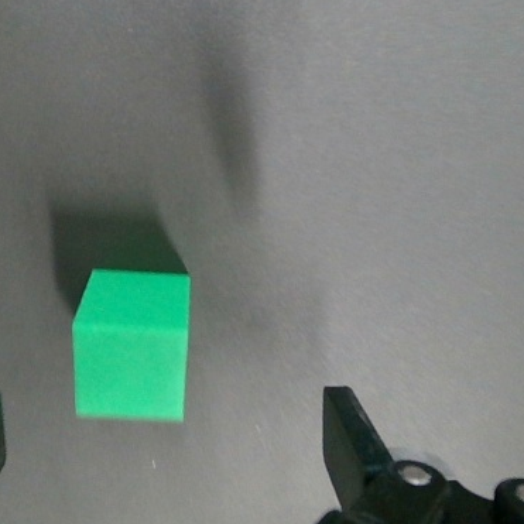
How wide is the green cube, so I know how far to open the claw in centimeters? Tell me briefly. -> Just about 3.5 cm.
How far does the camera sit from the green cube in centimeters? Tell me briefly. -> Roughly 16.6 cm.
